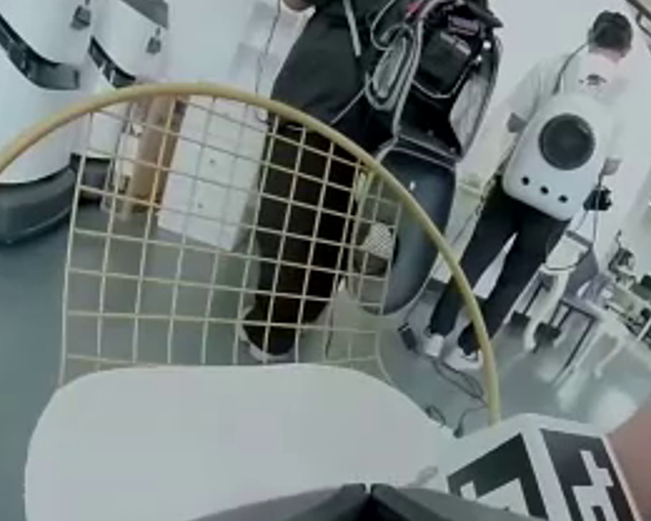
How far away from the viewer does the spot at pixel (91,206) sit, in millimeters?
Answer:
That's 1757 millimeters.
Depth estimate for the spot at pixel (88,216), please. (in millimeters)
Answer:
Looks like 1673 millimeters.
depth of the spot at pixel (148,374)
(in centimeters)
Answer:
It's 36.4 centimeters away.
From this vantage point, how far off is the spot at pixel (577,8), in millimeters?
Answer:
The camera is 1951 millimeters from the spot at pixel (577,8).
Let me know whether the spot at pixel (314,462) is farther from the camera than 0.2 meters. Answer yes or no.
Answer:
Yes
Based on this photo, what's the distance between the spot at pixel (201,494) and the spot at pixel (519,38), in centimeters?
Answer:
Best guess: 270.0 centimeters.
